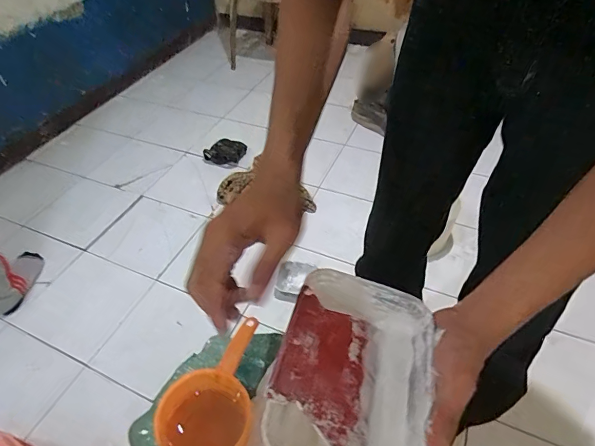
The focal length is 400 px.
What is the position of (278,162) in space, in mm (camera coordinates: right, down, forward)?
(-17, -54, 357)

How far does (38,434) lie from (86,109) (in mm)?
1496

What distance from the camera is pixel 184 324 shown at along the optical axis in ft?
3.51

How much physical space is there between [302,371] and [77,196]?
4.793 feet

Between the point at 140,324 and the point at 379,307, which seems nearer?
the point at 379,307

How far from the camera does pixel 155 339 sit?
1.03 metres

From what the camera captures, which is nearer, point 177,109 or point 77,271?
point 77,271

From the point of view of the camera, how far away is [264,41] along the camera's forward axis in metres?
2.33

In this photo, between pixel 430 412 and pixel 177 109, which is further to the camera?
pixel 177 109

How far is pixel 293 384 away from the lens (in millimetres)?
295

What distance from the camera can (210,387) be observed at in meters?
0.63

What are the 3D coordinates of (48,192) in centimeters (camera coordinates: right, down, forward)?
(-93.8, -11.5, 143.9)

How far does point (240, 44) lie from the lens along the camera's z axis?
7.369ft

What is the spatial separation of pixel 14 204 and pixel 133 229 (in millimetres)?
458

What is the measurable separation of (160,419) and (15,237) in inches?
40.42

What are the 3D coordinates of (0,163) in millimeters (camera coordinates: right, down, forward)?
(-1126, -225, 1434)

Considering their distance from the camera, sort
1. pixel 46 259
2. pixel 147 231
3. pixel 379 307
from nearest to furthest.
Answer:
pixel 379 307 < pixel 46 259 < pixel 147 231

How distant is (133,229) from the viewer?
1.30 m

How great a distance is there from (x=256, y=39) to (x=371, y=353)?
2.29 metres

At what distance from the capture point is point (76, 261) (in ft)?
3.93

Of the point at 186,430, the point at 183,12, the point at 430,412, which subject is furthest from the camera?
the point at 183,12

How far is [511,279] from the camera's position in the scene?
0.35m

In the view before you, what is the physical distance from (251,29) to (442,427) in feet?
7.88
